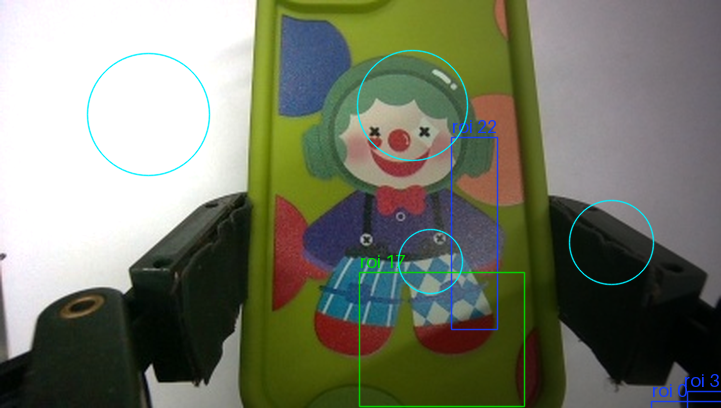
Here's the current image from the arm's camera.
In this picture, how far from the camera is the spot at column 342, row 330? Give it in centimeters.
8.2 centimeters
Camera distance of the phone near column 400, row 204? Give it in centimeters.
8.7 centimeters
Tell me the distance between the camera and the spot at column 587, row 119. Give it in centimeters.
15.0 centimeters
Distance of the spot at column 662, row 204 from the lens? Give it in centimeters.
13.7 centimeters
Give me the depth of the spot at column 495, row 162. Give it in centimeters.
8.8 centimeters
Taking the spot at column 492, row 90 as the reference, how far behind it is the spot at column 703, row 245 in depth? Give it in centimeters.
4.0 centimeters
